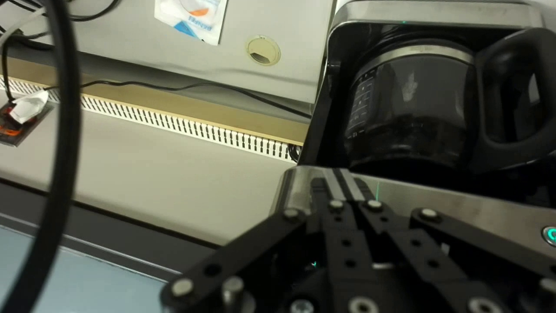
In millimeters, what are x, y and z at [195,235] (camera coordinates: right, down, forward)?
(-147, 138, 567)

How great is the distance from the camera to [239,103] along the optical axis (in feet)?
2.443

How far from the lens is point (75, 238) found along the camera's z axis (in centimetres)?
56.5

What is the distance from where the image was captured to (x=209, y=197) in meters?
0.609

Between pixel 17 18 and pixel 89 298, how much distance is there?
2.255ft

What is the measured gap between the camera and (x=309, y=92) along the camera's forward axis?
2.346 feet

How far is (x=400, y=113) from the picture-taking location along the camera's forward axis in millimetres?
281

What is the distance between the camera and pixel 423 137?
0.261 meters

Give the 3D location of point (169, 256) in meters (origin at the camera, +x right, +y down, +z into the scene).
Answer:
(-0.184, 0.168, 0.541)

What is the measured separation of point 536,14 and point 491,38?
4.4 cm

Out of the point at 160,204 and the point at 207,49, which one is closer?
the point at 160,204

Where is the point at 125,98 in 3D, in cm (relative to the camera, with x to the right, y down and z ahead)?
(-32.9, -12.8, 69.0)

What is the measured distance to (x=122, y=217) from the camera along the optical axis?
59.1 cm

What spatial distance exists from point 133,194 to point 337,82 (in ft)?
1.479

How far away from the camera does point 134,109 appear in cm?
68.6

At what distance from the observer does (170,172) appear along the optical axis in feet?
2.110

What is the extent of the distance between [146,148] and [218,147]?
153mm

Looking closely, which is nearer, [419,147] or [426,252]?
[426,252]

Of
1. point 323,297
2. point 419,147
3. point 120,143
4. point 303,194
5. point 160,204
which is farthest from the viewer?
point 120,143

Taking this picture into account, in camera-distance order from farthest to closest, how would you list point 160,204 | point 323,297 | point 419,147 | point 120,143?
point 120,143 → point 160,204 → point 419,147 → point 323,297

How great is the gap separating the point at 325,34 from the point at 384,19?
0.285m

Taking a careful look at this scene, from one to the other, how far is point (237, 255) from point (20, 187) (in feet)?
2.422

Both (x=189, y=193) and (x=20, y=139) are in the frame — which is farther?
(x=20, y=139)
